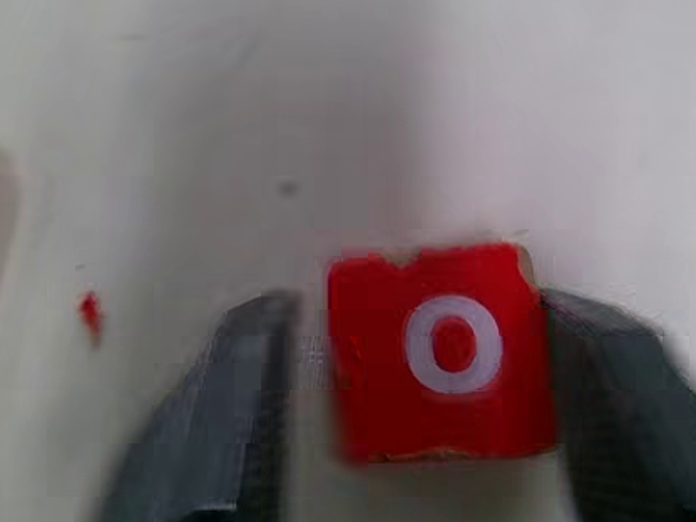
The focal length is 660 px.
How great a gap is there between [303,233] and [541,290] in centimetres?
3.9

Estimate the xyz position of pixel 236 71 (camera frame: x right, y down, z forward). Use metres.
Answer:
(-0.019, -0.033, 0.116)

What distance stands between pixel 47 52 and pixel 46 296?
0.147ft

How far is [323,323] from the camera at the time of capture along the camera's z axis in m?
0.105

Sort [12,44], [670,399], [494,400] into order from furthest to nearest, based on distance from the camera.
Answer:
[12,44] → [494,400] → [670,399]

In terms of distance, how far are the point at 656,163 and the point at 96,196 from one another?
93 millimetres

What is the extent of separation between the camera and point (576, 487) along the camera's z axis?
7.8cm

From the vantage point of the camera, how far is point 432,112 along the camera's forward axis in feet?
0.365

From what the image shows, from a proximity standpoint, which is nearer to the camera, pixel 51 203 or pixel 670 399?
pixel 670 399

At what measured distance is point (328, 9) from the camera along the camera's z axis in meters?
0.117

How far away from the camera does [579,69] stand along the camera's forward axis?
11.0cm

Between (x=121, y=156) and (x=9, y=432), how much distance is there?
49 mm

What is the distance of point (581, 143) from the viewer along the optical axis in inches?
4.23

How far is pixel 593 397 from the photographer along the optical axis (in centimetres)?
7.5

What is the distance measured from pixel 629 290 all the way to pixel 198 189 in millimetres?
72

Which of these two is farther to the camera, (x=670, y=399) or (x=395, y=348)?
(x=395, y=348)

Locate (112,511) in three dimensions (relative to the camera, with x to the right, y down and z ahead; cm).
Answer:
(-2.2, 2.3, 6.2)

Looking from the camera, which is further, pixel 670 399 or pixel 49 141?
pixel 49 141

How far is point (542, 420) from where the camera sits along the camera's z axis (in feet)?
0.303

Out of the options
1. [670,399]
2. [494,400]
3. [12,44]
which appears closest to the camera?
[670,399]

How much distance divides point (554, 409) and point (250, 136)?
0.066 m

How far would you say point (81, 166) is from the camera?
0.376 ft

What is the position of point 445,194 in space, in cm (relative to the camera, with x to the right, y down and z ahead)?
(1.6, -1.1, 10.8)
